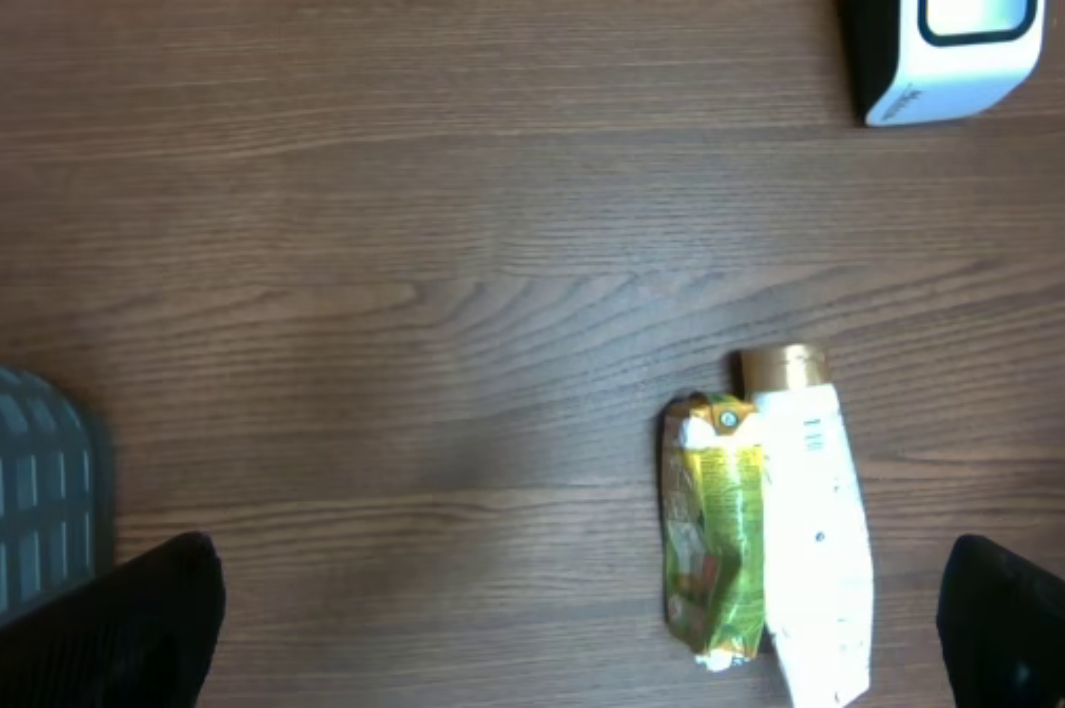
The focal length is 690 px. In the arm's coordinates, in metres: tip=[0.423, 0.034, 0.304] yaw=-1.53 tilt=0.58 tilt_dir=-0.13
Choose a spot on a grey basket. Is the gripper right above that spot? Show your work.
Grey basket: pixel (3, 477)
Going straight down, the gripper lands at: (509, 446)
Error right in the picture ≈ -0.212 m
Error up in the picture ≈ -0.008 m
Picture right, in the arm's axes = (cos(yaw), sin(yaw)) = (cos(-1.53), sin(-1.53)) = (0.041, -0.999)
Picture up, in the arm's axes = (-sin(yaw), cos(yaw)) = (0.999, 0.041)
Move = error right × picture right + error up × picture up = -0.212 × (0.041, -0.999) + (-0.008) × (0.999, 0.041) = (-0.017, 0.211) m
New position = tip + move = (0.423, 0.034) + (-0.017, 0.211) = (0.406, 0.245) m
Distance to move = √((-0.017)² + 0.211²) = 0.212 m
Lined up (within 0.02 m)? 0.212 ≥ 0.02, so no
